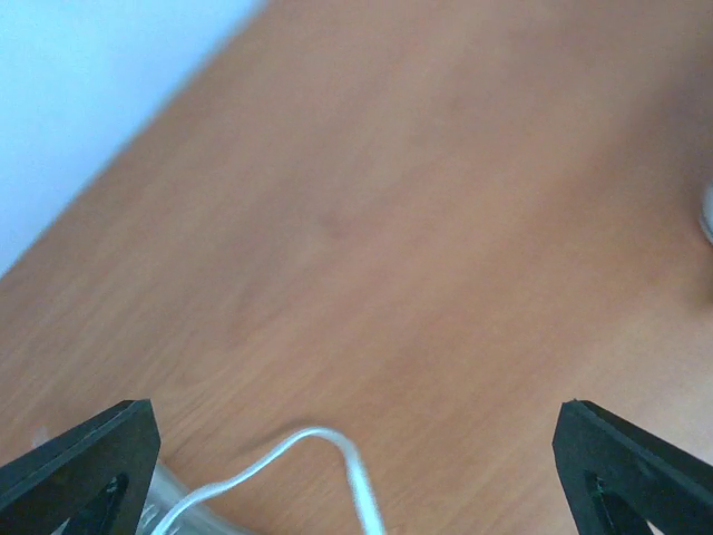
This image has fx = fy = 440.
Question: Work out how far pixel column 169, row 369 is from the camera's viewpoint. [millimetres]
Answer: ~331 mm.

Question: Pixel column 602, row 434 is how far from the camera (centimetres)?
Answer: ~7.7 cm.

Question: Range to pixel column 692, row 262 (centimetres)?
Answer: ~25.6 cm.

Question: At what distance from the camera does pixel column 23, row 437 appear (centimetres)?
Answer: ~35.4 cm.

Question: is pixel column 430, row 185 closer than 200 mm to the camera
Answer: No.

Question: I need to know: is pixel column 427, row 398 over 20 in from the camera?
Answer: No.

